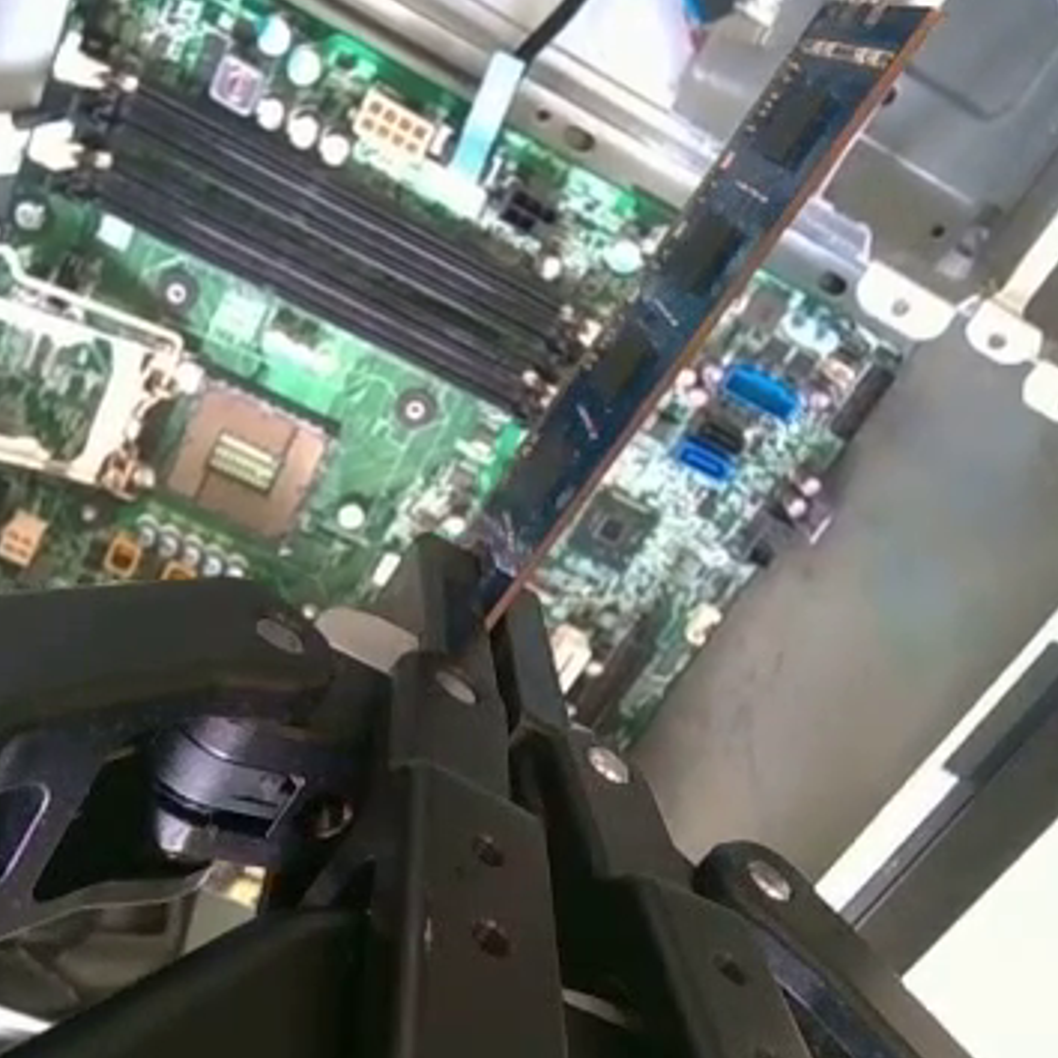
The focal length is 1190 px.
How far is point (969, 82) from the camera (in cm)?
31.7
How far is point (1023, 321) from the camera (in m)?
0.194
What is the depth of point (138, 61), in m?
0.302
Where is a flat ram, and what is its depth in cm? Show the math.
Pixel: (685, 306)
Endpoints: (488, 569), (884, 8)
Size in pixels = √((884 − 488)² + (569 − 8)²) = 687 px
Real size ≈ 8.0 cm
Depth = focal length × real size / size in pixels = 1190 × 8.0 / 687 = 13.9 cm
